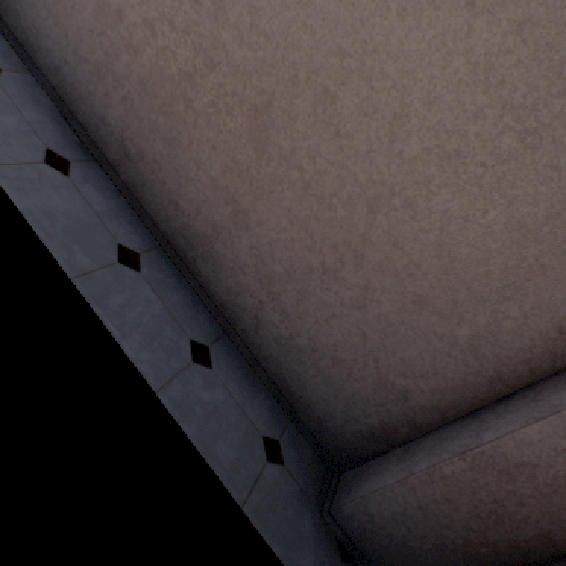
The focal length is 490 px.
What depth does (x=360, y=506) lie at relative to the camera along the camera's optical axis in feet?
9.69

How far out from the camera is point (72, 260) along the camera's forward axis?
2579 mm

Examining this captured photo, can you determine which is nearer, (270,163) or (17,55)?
(270,163)

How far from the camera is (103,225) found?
2.97m

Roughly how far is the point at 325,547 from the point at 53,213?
8.23ft

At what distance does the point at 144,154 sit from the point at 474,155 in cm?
203

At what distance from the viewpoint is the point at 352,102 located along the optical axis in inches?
109

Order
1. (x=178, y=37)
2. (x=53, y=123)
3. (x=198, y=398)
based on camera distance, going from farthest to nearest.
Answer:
1. (x=53, y=123)
2. (x=178, y=37)
3. (x=198, y=398)

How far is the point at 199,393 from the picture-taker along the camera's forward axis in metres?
2.79

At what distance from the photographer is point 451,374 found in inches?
118

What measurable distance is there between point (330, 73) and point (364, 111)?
0.96ft

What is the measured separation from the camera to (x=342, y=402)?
3.26 m

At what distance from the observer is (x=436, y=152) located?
2.70 m

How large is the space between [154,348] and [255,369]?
893mm

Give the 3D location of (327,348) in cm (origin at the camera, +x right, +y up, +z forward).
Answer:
(27, -43, 319)

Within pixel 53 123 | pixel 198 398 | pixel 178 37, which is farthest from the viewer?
pixel 53 123

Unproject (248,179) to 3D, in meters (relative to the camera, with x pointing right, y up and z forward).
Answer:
(-0.23, 0.65, 3.05)

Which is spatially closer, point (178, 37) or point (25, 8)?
point (178, 37)

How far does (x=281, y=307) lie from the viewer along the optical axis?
321 cm

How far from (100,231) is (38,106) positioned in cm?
102

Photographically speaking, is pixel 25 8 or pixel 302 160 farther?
pixel 25 8

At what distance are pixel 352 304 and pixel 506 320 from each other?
858 millimetres

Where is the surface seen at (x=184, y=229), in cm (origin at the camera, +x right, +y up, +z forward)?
(-68, 36, 327)
